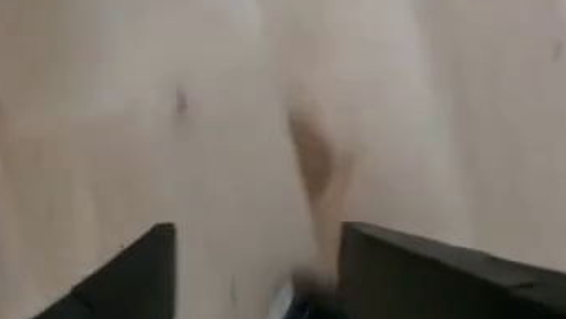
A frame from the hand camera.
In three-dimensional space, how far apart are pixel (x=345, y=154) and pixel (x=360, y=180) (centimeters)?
0.9

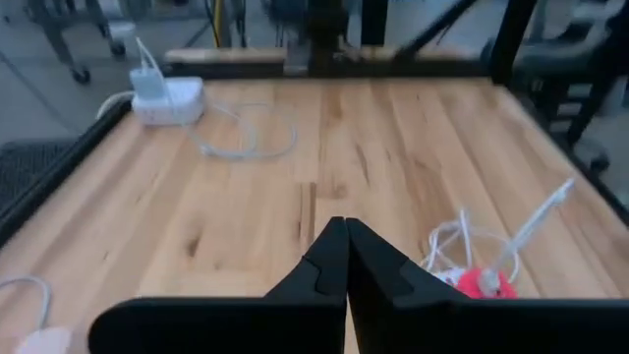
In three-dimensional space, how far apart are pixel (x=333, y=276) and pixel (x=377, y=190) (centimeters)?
35.9

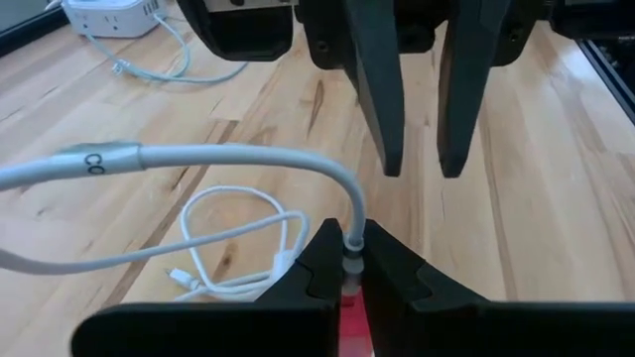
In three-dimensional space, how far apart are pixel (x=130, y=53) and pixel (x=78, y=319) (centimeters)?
29.3

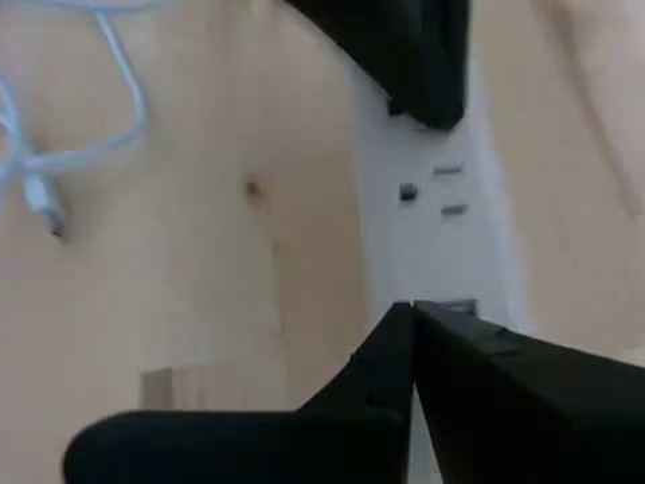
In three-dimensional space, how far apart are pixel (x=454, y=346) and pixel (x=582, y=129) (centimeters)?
14.6

